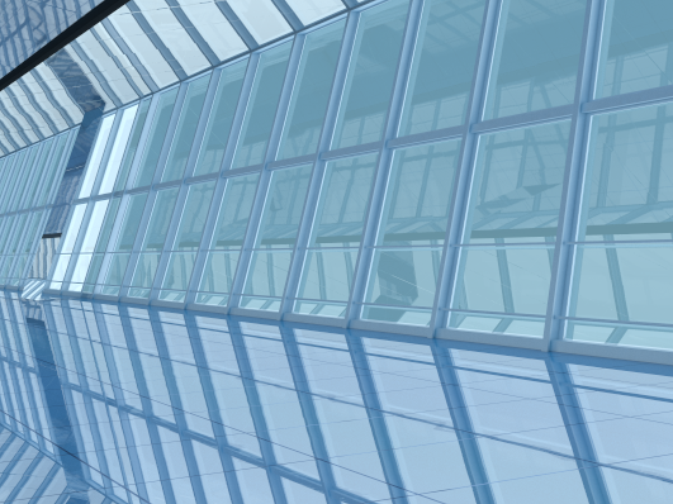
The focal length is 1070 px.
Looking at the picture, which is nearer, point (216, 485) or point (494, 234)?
point (216, 485)

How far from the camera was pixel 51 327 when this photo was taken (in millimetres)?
16343

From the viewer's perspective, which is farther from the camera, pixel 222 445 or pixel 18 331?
pixel 18 331

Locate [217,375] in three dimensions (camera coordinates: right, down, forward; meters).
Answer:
(-0.99, 0.95, 9.77)

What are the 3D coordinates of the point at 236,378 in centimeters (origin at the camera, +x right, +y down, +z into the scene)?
(-81, 95, 954)

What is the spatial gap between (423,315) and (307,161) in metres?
24.2

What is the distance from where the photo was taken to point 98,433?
704 centimetres

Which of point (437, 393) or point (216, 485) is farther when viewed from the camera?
point (437, 393)

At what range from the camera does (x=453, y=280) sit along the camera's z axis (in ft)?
41.2

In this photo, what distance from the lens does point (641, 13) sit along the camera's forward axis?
50.0 metres

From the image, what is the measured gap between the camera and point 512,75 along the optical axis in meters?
45.2

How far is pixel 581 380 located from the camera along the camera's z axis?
8601mm

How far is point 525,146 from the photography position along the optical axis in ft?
147

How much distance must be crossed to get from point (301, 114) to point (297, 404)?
3158cm

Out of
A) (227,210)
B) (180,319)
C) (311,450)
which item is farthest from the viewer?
(227,210)

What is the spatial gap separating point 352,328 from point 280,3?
4.15 metres

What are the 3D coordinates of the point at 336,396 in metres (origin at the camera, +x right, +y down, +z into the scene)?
(0.00, 0.94, 8.22)

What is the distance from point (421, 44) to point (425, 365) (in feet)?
112

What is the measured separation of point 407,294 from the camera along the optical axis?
39.8 metres

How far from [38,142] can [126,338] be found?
2420cm

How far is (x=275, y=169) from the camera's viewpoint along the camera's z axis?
17925 millimetres

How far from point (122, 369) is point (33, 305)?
12.8 m

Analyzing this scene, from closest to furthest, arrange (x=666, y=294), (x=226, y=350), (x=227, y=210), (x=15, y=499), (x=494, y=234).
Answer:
(x=15, y=499) < (x=226, y=350) < (x=227, y=210) < (x=494, y=234) < (x=666, y=294)
